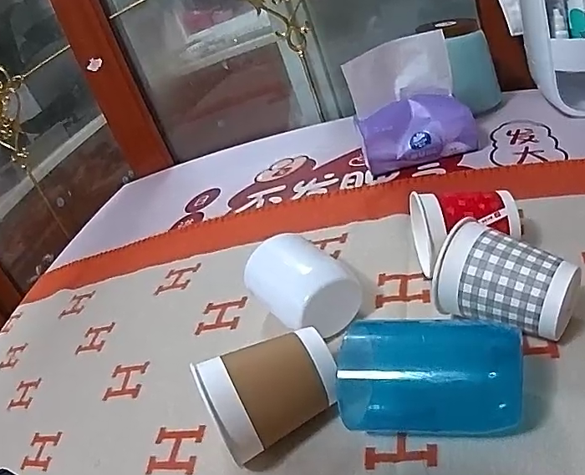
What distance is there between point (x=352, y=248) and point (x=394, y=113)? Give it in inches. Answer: 8.1 inches
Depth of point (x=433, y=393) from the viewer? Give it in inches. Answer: 10.5 inches
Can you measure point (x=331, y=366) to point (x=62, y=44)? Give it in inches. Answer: 39.1 inches
